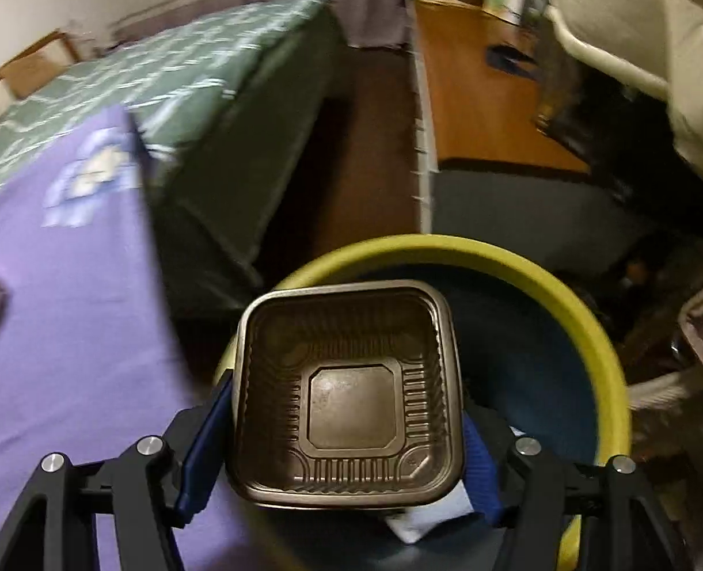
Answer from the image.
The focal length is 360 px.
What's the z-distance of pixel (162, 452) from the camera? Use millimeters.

About 66 mm.

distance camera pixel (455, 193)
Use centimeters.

About 52.0 cm.

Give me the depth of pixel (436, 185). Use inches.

About 20.3 in.

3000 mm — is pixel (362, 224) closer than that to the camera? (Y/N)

Y.

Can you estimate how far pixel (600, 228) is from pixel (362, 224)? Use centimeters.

About 85.6 cm.

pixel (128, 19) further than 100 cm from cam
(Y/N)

Y.

